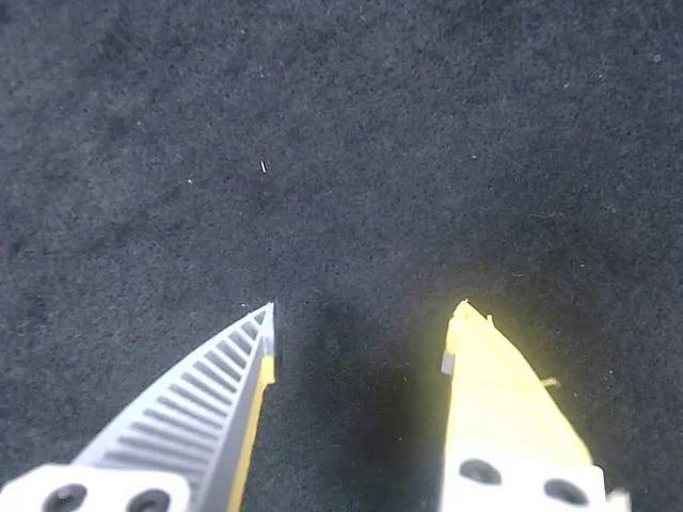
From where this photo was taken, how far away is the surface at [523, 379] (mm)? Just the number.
98
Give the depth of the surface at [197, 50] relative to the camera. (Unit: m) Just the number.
0.14
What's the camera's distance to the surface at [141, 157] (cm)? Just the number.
14
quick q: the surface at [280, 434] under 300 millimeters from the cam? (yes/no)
Yes.
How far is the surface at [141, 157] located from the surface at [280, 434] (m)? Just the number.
0.09
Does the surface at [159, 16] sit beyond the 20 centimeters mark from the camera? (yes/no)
No.
